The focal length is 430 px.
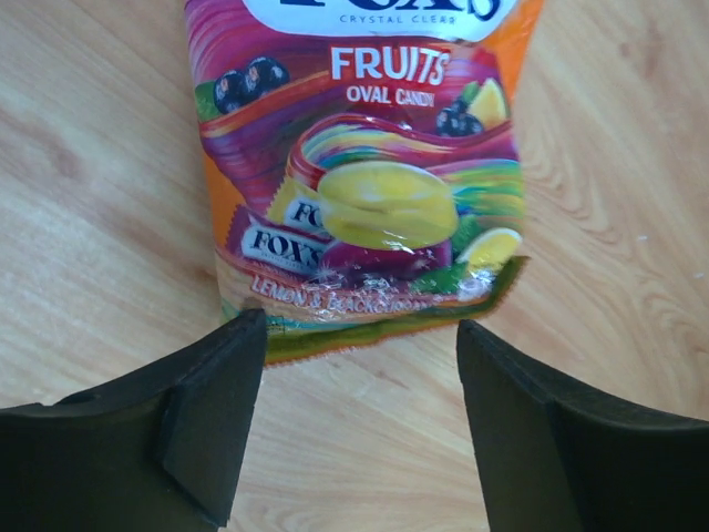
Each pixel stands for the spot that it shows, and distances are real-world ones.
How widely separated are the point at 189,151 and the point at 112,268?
50 millimetres

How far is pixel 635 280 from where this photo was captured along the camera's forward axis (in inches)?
10.03

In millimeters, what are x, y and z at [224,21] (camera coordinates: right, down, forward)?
(-41, -74, 128)

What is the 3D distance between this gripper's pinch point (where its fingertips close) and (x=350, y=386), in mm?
60

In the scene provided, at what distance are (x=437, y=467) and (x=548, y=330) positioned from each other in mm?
96

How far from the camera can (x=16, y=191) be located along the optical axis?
136mm

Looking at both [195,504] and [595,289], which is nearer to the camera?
[195,504]

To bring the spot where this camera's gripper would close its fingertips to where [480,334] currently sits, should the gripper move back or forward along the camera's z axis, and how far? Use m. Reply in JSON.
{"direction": "back", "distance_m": 0.025}

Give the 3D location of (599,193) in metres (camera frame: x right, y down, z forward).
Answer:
(0.127, -0.041, 0.228)

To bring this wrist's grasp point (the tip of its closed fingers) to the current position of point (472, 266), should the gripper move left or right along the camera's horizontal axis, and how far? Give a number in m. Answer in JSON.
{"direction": "right", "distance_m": 0.040}

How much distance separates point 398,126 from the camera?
0.439 ft

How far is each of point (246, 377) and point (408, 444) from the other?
0.121 m

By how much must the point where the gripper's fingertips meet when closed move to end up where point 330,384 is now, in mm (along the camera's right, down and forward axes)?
(-13, 33, 45)

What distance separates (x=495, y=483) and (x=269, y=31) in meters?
0.140

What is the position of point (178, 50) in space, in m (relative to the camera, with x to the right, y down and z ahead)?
(-0.061, -0.073, 0.143)

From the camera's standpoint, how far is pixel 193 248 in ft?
0.523

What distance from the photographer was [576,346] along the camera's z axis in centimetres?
24.9

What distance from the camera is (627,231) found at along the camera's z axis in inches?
9.55

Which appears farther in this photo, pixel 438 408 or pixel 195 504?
pixel 438 408

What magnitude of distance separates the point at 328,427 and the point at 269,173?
0.122 meters

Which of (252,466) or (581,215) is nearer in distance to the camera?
(252,466)

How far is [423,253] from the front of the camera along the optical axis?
14.5 cm

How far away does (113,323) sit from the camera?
0.509 feet

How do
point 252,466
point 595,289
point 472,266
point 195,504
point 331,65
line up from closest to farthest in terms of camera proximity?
1. point 195,504
2. point 331,65
3. point 472,266
4. point 252,466
5. point 595,289

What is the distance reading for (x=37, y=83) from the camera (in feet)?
0.432

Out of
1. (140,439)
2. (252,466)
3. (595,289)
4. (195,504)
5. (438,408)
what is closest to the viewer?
(140,439)

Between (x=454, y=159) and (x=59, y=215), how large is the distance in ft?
0.432
